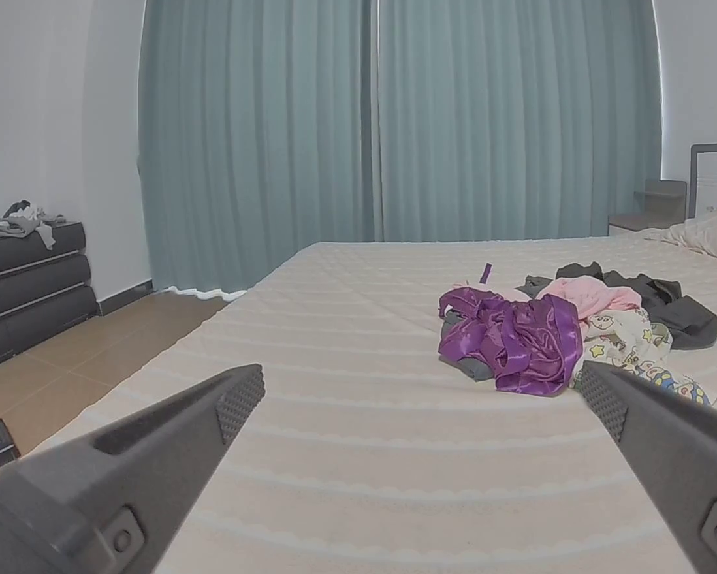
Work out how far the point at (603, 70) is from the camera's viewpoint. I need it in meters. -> 1.28 m.
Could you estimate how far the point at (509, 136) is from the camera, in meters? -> 1.52 m.
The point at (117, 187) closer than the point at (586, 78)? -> No.
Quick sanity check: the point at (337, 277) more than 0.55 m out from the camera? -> Yes.
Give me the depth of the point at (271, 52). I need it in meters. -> 1.59 m.
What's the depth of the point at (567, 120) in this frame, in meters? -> 1.43 m.
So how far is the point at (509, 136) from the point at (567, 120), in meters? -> 0.36 m.
